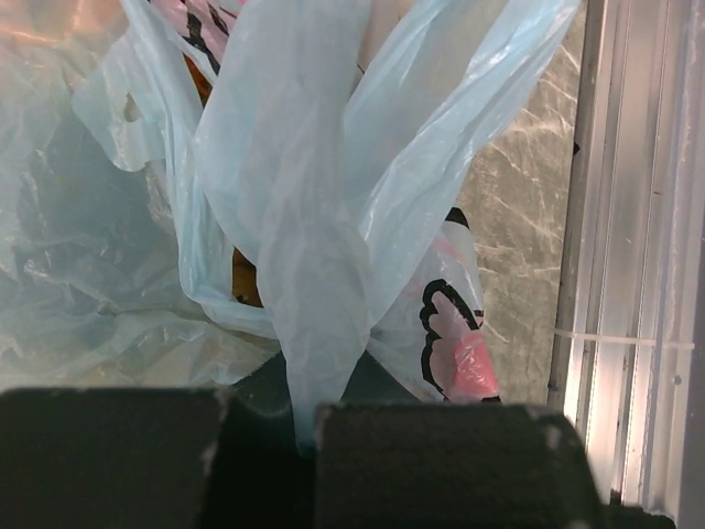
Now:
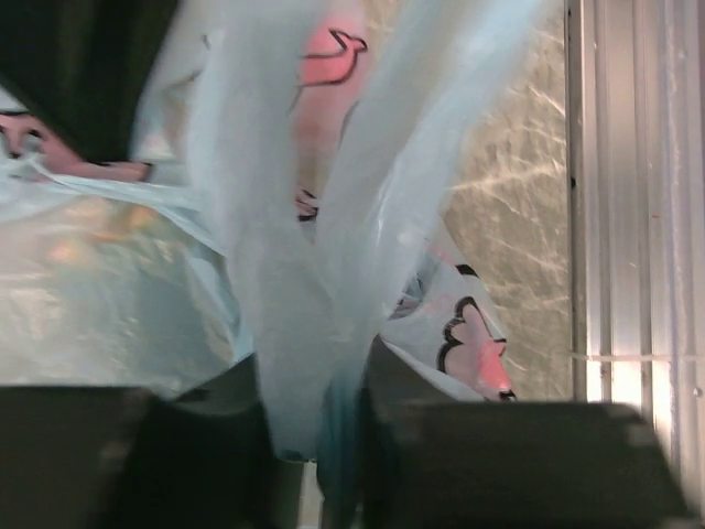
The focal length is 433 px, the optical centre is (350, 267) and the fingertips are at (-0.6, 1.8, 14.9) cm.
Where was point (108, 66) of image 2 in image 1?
out of view
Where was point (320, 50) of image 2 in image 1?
out of view
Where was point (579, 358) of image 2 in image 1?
[564, 335]
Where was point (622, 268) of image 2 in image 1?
[618, 244]
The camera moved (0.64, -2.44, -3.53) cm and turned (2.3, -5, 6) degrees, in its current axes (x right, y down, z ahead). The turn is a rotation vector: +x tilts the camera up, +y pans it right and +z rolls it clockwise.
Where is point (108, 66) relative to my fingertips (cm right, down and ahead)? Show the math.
In image 1: out of view, so can't triangulate
Depth ≈ 14.2 cm
Right of the camera ≈ -8.1 cm
Down from the camera ≈ -6.7 cm
From the fingertips = (right, down, depth) - fingertips = (-8.1, -6.7, 14.2) - (-0.6, 1.8, 14.9) = (-7.5, -8.5, -0.7) cm
Between the fingers? no
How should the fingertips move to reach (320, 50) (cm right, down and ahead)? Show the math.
In image 1: out of view, so can't triangulate
Depth ≈ 20.2 cm
Right of the camera = (x - centre x) · depth / focal length = (320 - 350) · 20.2 / 433 = -1.4 cm
Down from the camera = (y - centre y) · depth / focal length = (50 - 267) · 20.2 / 433 = -10.1 cm
From the fingertips = (right, down, depth) - fingertips = (-1.4, -10.1, 20.2) - (-0.6, 1.8, 14.9) = (-0.8, -11.9, 5.3) cm
Between the fingers? no
